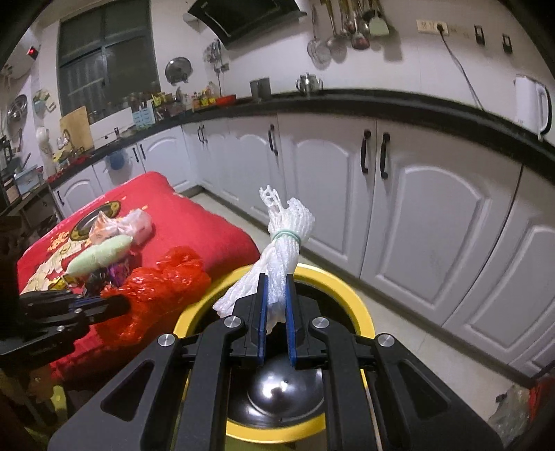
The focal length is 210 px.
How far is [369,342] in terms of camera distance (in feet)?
0.231

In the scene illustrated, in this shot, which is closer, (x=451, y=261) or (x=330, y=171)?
(x=451, y=261)

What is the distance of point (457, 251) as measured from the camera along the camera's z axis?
1.341ft

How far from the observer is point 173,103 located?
1.738 m

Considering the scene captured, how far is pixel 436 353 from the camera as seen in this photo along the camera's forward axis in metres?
0.494

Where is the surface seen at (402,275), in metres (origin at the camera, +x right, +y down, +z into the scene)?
(0.421, 0.158, 0.605)

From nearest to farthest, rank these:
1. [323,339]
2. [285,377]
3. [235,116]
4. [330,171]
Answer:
1. [323,339]
2. [285,377]
3. [330,171]
4. [235,116]

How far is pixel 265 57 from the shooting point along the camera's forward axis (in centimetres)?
119.7

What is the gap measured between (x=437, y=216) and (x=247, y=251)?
471 mm

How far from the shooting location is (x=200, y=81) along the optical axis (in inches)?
72.32

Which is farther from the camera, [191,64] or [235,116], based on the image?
[191,64]

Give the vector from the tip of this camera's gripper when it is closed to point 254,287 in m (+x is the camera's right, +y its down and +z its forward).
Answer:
(-0.014, -0.001, -0.005)

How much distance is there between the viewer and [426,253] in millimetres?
500

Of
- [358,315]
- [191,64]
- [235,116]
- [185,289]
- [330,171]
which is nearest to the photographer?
[185,289]

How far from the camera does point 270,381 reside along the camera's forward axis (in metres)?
0.369

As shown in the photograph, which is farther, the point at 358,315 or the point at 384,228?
the point at 384,228

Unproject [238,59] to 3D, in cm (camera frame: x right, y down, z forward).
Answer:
(-32.0, -146.1, 139.7)

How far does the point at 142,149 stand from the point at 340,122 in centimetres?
155.4

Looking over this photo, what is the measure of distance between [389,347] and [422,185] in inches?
20.17

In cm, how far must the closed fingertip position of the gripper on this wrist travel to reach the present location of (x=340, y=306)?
19.7

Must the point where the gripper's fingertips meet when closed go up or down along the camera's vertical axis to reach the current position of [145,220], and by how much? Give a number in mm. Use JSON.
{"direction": "up", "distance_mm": 50}

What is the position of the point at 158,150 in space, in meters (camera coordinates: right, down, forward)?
(-0.969, -0.640, 1.476)

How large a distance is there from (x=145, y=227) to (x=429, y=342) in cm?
92.9

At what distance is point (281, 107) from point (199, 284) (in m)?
0.674

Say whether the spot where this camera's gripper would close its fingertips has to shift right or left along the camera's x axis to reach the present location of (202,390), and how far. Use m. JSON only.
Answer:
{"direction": "left", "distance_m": 0.022}

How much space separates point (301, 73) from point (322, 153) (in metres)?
0.872

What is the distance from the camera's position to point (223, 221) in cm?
39.4
